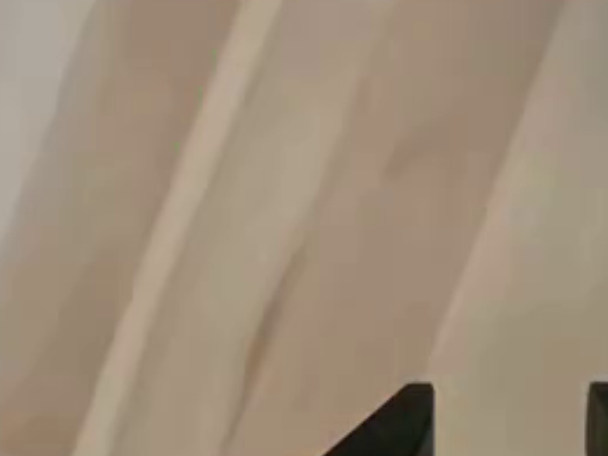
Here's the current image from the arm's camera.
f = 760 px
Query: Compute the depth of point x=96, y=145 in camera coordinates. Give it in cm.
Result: 25.2 centimeters
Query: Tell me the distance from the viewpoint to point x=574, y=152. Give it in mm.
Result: 207 millimeters
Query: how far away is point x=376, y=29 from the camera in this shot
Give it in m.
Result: 0.229 meters
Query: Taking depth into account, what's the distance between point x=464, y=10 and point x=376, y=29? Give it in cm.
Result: 2.7 centimeters
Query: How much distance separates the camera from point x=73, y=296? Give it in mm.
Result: 249 millimeters
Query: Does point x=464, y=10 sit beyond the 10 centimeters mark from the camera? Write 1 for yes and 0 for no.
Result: 1
